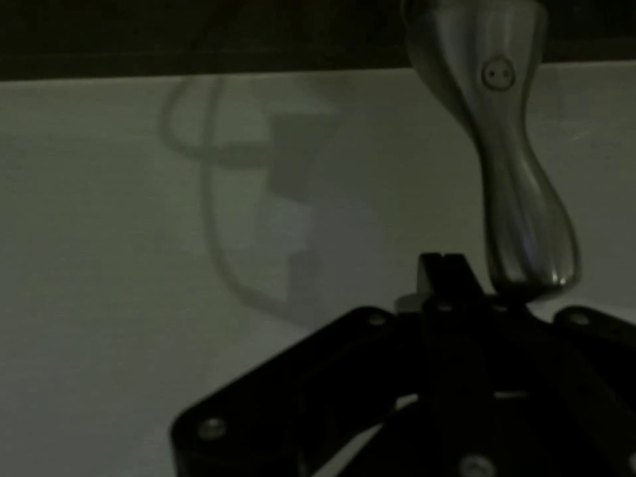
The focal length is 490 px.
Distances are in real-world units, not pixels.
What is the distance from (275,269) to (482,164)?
0.460 feet

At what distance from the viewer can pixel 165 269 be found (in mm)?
259

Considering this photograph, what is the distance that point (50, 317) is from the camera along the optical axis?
10.11 inches

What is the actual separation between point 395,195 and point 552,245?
145 mm

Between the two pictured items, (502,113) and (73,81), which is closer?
(502,113)

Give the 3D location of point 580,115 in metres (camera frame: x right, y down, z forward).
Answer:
(0.152, -0.071, 0.271)

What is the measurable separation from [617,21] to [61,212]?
307mm

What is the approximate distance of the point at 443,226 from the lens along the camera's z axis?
26.0 centimetres

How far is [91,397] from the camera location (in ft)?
0.817

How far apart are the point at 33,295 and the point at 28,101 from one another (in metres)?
0.105

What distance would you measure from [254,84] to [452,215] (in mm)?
132

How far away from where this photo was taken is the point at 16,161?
27.1 centimetres

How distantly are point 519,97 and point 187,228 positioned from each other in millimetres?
179

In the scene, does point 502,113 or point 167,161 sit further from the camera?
point 167,161

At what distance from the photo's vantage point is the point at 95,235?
26.3 centimetres

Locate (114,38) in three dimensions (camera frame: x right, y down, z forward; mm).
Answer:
(-99, -98, 248)

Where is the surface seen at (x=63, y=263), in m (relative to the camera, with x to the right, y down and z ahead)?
(-0.129, 0.013, 0.261)

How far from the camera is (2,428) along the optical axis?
0.248 m

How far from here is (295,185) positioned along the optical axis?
0.266 m

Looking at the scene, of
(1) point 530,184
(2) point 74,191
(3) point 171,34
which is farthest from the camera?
(2) point 74,191

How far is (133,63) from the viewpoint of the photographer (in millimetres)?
266

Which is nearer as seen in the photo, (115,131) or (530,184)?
(530,184)

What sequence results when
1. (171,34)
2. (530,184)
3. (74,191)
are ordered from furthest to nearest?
(74,191), (171,34), (530,184)
